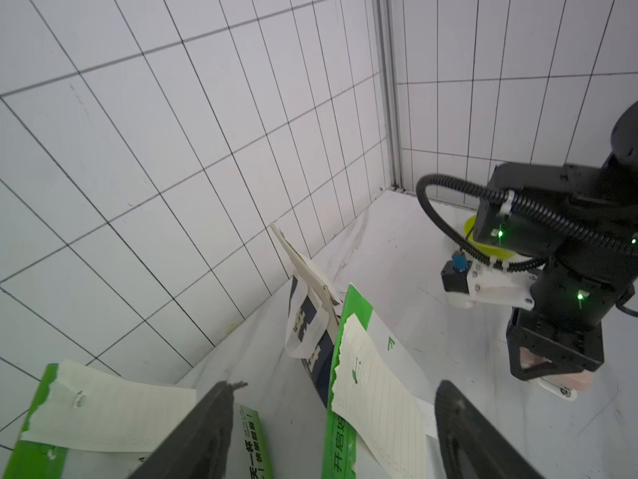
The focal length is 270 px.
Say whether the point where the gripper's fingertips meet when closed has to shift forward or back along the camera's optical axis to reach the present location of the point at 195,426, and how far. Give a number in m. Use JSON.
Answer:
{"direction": "back", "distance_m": 0.022}

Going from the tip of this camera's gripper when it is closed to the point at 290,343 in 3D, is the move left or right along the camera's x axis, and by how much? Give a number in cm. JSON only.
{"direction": "left", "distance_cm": 4.2}

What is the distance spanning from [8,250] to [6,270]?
0.024 meters

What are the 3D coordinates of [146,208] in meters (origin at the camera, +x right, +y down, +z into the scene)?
(-0.265, -0.044, 0.422)

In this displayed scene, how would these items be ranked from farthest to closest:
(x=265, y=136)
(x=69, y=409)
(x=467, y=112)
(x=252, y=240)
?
(x=467, y=112) → (x=252, y=240) → (x=265, y=136) → (x=69, y=409)

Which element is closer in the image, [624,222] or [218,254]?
[624,222]

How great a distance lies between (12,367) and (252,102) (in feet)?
1.633

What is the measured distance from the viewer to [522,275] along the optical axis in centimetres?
27.9

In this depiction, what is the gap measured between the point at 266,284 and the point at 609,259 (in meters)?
0.558

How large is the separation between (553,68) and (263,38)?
51.9cm

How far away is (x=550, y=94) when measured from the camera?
1.627 ft

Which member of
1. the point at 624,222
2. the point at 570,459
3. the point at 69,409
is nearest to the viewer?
the point at 624,222

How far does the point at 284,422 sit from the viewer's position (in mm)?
410

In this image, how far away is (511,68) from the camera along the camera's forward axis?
0.515m

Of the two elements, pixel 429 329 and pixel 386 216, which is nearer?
pixel 429 329

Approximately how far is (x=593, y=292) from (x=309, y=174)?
20.16 inches

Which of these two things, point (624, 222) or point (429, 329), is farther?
point (429, 329)

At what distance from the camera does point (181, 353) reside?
0.529m

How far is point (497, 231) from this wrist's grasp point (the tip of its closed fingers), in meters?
0.209

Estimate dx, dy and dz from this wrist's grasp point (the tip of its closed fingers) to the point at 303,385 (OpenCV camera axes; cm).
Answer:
(-2.8, 17.4, 34.7)

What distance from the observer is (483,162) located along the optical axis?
65.2cm

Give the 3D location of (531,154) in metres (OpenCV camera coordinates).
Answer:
(0.461, -0.172, 0.571)

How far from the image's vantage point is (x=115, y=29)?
0.343 m

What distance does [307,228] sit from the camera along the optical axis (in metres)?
0.671

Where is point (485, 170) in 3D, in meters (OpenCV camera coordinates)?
(0.416, -0.161, 0.658)

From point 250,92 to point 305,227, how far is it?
0.978ft

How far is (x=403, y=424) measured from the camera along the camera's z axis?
0.713 ft
